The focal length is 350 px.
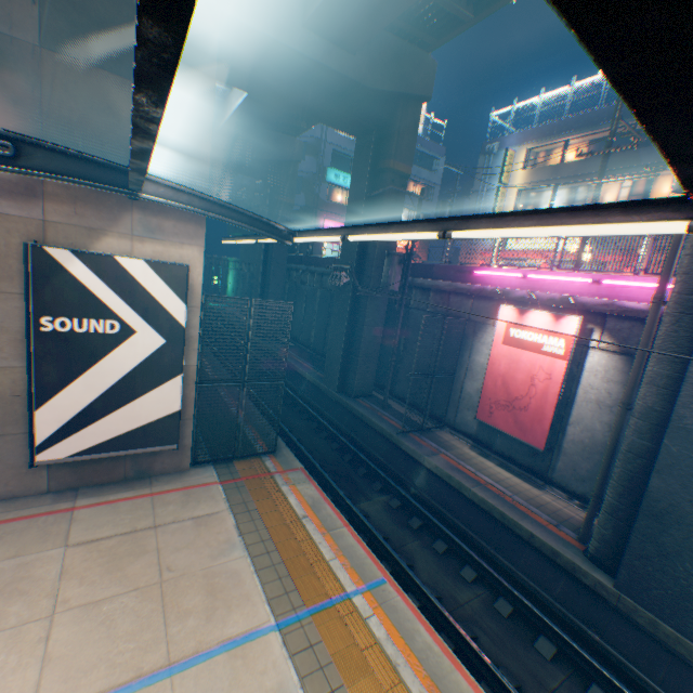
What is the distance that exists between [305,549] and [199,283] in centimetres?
664

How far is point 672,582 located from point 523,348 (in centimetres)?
667

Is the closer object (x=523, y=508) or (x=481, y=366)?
(x=523, y=508)

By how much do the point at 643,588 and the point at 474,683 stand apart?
15.3 feet

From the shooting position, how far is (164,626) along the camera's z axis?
548 cm

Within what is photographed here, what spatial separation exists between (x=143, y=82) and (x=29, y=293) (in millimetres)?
6297

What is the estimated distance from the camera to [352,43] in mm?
12273

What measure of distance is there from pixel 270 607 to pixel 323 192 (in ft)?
109

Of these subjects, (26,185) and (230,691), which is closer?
(230,691)

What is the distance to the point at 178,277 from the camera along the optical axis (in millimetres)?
7535

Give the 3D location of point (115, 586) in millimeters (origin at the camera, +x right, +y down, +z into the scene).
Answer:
(-4006, 4156, 6004)

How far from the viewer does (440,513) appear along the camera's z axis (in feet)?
37.3

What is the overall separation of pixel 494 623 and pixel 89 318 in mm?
10839

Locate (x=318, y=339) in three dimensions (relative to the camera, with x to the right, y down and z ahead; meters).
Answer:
(-2.02, -0.51, 25.34)

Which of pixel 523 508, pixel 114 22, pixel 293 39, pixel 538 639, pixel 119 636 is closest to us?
pixel 119 636

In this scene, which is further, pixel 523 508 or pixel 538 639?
pixel 523 508

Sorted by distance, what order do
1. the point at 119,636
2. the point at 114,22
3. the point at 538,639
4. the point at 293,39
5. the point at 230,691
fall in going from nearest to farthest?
the point at 230,691, the point at 119,636, the point at 114,22, the point at 538,639, the point at 293,39

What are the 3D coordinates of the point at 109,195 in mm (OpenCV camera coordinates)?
(-4969, -3172, 7277)

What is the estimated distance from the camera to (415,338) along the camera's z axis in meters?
17.0

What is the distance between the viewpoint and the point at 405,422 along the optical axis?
1526 cm

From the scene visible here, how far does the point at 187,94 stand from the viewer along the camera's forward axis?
756cm

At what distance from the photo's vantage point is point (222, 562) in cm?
679

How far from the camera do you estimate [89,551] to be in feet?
21.6
